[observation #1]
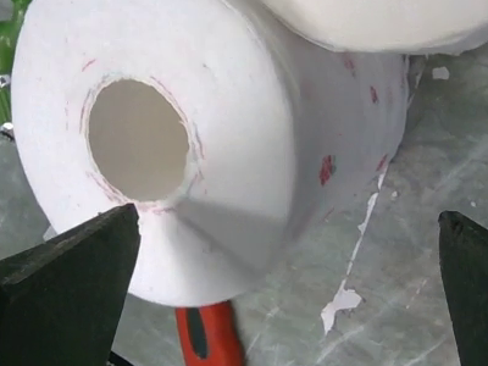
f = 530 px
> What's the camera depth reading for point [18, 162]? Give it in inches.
15.0 inches.
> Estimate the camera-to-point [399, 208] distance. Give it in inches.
9.8 inches.
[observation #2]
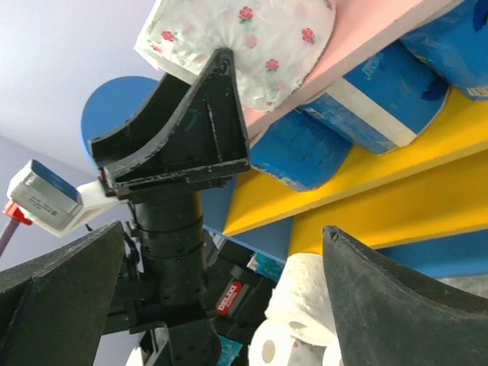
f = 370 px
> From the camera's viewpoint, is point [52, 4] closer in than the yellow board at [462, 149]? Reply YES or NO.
NO.
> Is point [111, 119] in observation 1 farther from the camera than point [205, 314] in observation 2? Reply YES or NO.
NO.
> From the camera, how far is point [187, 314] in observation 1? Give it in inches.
12.5 inches.
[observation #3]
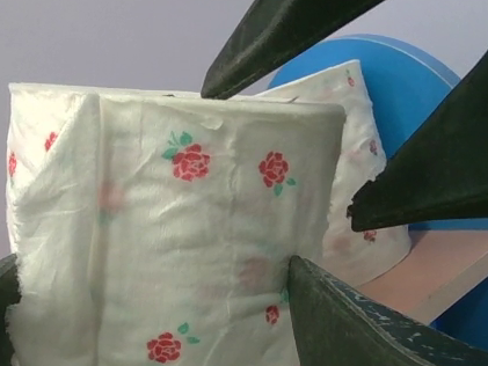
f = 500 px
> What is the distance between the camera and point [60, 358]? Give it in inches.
4.9 inches.
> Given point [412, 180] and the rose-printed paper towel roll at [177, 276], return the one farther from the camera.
Point [412, 180].
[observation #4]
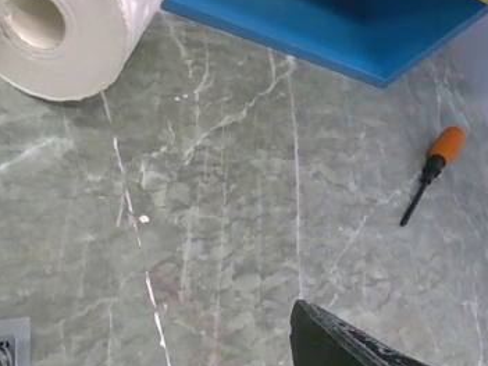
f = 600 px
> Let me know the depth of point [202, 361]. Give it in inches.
14.7 inches.
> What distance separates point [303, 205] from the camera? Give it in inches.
20.4 inches.
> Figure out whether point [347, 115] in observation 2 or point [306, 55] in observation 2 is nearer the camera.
Point [306, 55] in observation 2.
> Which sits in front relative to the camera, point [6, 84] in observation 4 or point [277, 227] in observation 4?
Point [6, 84] in observation 4.
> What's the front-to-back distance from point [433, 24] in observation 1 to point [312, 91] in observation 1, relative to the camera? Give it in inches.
0.9 inches.
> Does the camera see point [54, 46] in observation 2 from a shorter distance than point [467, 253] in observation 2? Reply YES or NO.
NO.
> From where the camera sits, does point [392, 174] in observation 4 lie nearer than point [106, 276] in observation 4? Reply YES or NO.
NO.
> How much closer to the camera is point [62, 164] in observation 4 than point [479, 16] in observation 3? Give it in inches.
5.3 inches.
